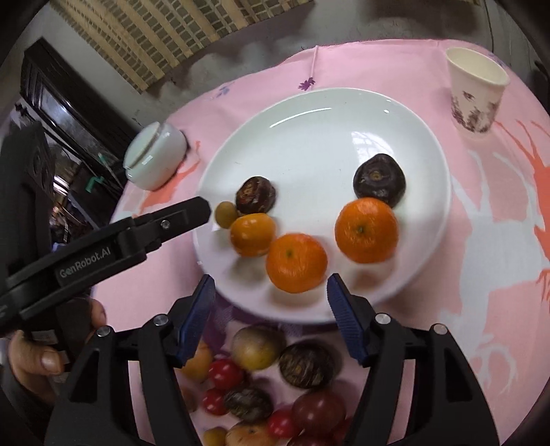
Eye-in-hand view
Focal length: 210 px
Question: how much farther is the surface at (x=166, y=155) compared to the surface at (x=263, y=397)
Give it in m.
Answer: 0.196 m

Question: how much farther is the surface at (x=127, y=202) compared to the surface at (x=329, y=173)
Give it in m.
Answer: 0.201 m

Question: how much farther is the surface at (x=113, y=95) compared to the surface at (x=344, y=377)
Give it in m.
Answer: 0.726 m

Question: please estimate depth for the surface at (x=394, y=295)
Give it in m.
Answer: 0.134 m

